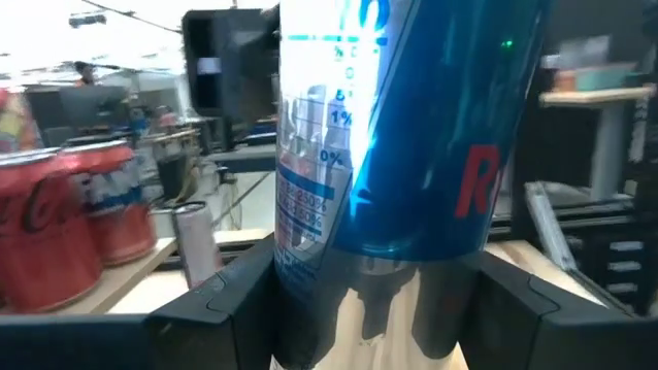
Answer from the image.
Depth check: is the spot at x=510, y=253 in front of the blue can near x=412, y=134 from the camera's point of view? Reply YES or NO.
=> NO
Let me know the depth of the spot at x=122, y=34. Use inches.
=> 155.1 inches
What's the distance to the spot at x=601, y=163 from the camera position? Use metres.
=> 1.901 metres
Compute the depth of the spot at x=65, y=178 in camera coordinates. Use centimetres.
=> 28.1 centimetres
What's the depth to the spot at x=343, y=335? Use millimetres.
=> 73 millimetres
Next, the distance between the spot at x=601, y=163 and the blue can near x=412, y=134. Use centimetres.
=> 241.8 centimetres
